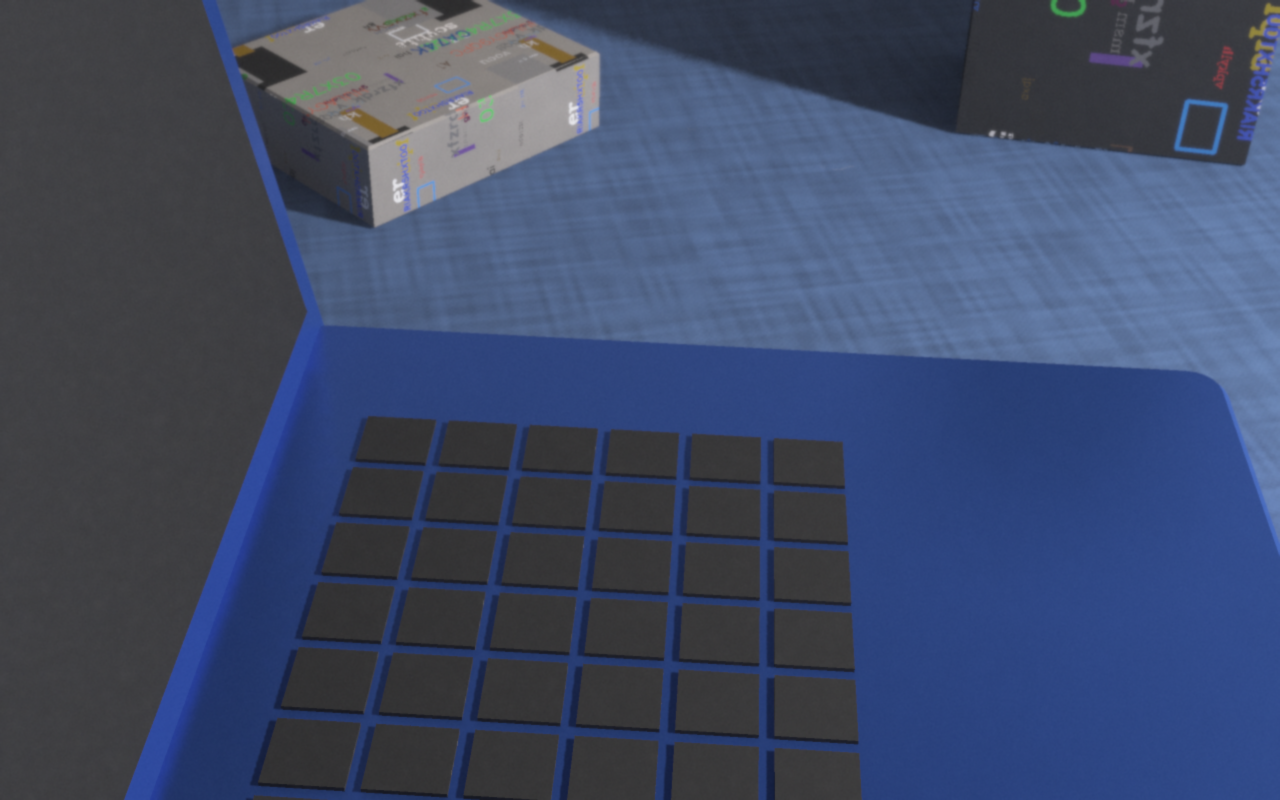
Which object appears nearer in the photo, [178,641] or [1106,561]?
[178,641]

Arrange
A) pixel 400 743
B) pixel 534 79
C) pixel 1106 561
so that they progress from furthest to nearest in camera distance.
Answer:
pixel 534 79 > pixel 1106 561 > pixel 400 743

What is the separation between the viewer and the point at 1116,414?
420 mm

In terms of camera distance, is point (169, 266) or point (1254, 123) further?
point (1254, 123)

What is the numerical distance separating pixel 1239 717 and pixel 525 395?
6.93 inches

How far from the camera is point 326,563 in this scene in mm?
370

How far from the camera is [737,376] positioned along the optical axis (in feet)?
1.407

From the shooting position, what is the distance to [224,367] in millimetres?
375

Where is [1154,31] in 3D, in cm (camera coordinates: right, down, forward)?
(15.3, -11.0, 52.3)

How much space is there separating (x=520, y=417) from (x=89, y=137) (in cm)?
12.8

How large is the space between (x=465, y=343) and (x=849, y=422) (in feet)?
0.320

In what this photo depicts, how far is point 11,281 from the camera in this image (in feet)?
0.944

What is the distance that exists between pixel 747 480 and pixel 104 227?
0.151 metres

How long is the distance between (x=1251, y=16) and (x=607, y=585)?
0.281 metres

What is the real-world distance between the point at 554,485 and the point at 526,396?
3.5cm

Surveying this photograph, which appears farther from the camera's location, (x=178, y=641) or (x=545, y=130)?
(x=545, y=130)

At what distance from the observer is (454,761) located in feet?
1.080

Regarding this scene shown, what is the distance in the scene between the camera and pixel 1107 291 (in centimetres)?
48.5

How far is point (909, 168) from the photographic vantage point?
53.7cm

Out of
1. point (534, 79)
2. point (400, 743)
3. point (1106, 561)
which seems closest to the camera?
point (400, 743)

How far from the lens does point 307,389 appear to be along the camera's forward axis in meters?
0.421

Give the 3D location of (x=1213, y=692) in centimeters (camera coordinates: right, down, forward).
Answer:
(11.4, 5.8, 34.8)

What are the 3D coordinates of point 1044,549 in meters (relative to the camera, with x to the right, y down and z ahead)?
(0.088, 0.032, 0.381)
